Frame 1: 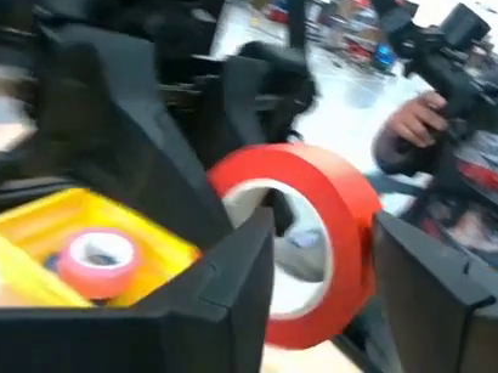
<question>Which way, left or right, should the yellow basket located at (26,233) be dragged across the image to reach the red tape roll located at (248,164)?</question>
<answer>Right.</answer>
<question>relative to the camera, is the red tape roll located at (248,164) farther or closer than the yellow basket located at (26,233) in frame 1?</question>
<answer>Closer.</answer>
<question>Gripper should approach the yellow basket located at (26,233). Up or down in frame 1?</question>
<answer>Down.</answer>
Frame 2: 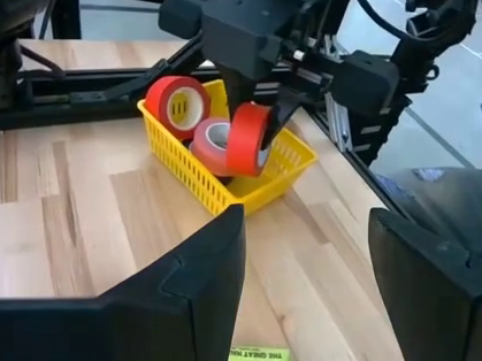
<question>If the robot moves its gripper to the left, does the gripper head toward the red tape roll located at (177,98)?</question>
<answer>Yes.</answer>
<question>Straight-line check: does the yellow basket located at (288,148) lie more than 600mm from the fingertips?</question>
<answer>No.</answer>
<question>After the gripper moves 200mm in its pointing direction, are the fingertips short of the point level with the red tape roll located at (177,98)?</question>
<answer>Yes.</answer>
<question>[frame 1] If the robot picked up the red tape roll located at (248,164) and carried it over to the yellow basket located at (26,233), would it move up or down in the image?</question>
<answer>Down.</answer>
